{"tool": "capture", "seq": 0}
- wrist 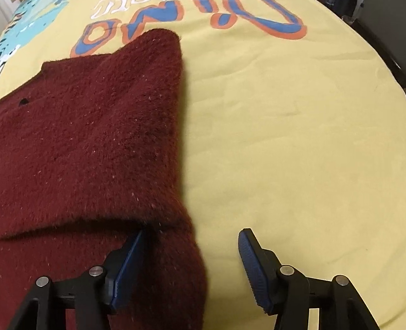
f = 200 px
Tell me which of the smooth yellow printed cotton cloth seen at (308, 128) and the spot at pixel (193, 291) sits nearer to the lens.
the spot at pixel (193, 291)

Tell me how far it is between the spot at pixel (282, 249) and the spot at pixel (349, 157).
11.0cm

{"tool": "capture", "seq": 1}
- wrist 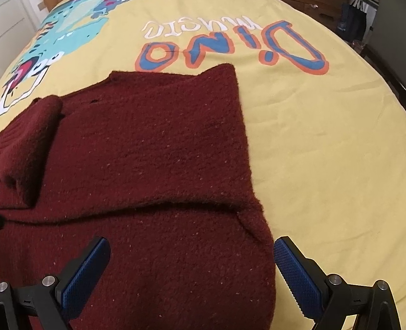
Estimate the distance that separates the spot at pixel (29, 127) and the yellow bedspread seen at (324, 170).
37.9cm

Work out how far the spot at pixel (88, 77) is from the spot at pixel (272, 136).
33.2cm

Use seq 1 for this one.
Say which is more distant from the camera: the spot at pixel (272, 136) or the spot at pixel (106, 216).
the spot at pixel (272, 136)

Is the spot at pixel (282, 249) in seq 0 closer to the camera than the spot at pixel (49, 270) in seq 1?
yep

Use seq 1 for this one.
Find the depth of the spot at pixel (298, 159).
20.0cm

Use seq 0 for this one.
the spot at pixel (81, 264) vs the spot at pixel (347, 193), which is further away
the spot at pixel (347, 193)

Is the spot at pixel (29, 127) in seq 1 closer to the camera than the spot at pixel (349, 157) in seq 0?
nope

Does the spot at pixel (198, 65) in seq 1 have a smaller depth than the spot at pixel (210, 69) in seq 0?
nope

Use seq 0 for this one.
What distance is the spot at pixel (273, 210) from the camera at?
13.4cm

